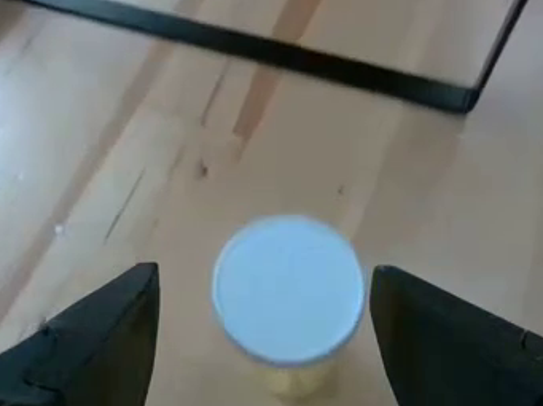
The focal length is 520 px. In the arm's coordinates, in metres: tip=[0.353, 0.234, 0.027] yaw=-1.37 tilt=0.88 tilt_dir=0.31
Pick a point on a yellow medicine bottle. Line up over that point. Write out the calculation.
Yellow medicine bottle: pixel (289, 300)
Going straight down, the gripper lands at: (275, 290)
Error right in the image ≈ 0.003 m
Error up in the image ≈ -0.010 m
Image right, in the arm's axes = (cos(yaw), sin(yaw)) = (cos(-1.37), sin(-1.37)) = (0.199, -0.980)
Image up, in the arm's axes = (-sin(yaw), cos(yaw)) = (0.980, 0.199)
Move = error right × image right + error up × image up = 0.003 × (0.199, -0.980) + (-0.010) × (0.980, 0.199) = (-0.009, -0.005) m
Target = tip + move = (0.353, 0.234) + (-0.009, -0.005) = (0.344, 0.229) m
Length of the move = √((-0.009)² + (-0.005)²) = 0.010 m
Lined up to begin with (within 0.02 m)? 0.010 < 0.02, so yes
